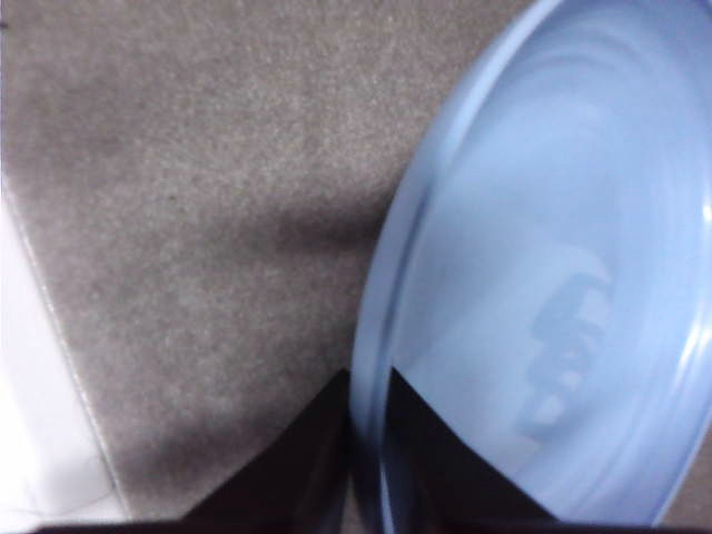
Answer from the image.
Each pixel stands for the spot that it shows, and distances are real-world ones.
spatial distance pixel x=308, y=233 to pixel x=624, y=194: 0.105 metres.
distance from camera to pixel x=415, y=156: 0.122 metres.
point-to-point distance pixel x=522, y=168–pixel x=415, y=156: 0.037 metres.
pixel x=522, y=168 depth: 0.141 metres.
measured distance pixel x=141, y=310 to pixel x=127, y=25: 0.075 metres.
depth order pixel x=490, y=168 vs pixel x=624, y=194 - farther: Pixel x=624, y=194.
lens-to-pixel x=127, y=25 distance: 0.130 metres.
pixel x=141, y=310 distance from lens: 0.137 metres.
